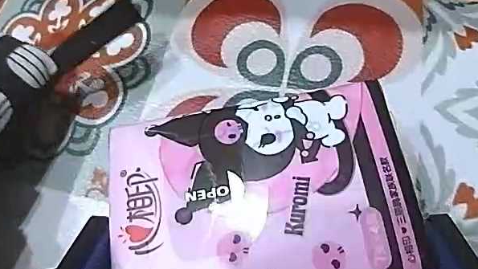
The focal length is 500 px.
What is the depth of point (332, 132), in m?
0.109
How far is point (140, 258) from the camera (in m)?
0.099
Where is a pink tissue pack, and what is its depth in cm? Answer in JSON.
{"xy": [261, 219], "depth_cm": 10.1}
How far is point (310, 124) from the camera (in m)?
0.111
